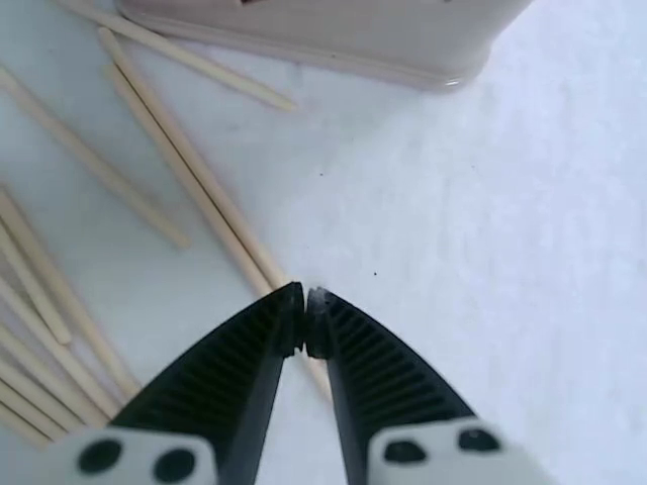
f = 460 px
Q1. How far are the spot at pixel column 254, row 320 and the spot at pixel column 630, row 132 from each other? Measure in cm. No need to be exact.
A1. 16 cm

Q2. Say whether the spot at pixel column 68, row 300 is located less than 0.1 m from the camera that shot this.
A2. no

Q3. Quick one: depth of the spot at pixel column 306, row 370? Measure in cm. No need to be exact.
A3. 18 cm

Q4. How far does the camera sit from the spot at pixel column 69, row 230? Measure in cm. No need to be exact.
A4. 18 cm

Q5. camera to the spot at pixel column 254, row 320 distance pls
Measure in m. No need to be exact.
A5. 0.12 m

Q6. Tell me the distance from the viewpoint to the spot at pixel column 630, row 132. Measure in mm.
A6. 178 mm

